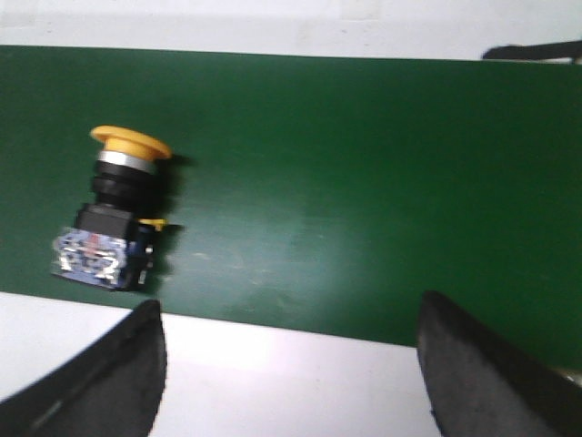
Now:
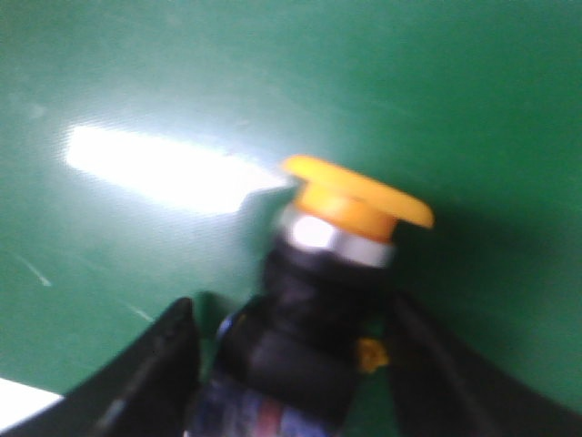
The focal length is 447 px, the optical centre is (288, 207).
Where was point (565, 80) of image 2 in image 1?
[376, 100]
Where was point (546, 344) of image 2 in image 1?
[390, 237]
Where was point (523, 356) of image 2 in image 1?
[379, 246]
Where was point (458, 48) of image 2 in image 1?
[319, 94]
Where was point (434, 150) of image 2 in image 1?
[314, 145]
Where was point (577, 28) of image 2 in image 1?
[378, 75]
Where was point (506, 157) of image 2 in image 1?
[352, 142]
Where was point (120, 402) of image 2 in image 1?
on the gripper
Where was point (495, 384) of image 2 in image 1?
on the gripper
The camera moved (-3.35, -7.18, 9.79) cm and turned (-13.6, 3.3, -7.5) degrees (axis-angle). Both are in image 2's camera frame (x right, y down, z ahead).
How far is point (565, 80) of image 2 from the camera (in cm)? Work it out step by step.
In image 1: (376, 100)
Lens distortion: small
With the camera's turn undone = (376, 100) rotated by (13.6, -3.3, 7.5) degrees = (377, -7)
Disparity in x = 377 − 565 = -188 px
Pixels from centre = 377 − 288 = 89 px
Depth = (focal length × move right − pixels from centre × move ahead) / disparity = (447 × (-3.35) − 89 × 9.79) / (-188) = (-1497.45 − 871.31) / (-188) = -2368.76 / (-188) = 12.6 cm
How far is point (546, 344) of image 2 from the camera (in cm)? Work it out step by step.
In image 1: (390, 237)
Lens distortion: small
With the camera's turn undone = (390, 237) rotated by (13.6, -3.3, 7.5) degrees = (366, 142)
Disparity in y = 142 − 344 = -202 px
Pixels from centre = 142 − 207 = -65 px
Depth = (focal length × move down − pixels from centre × move ahead) / disparity = (447 × (-7.18) − (-65) × 9.79) / (-202) = (-3209.46 − (-636.35)) / (-202) = -2573.11 / (-202) = 12.7 cm
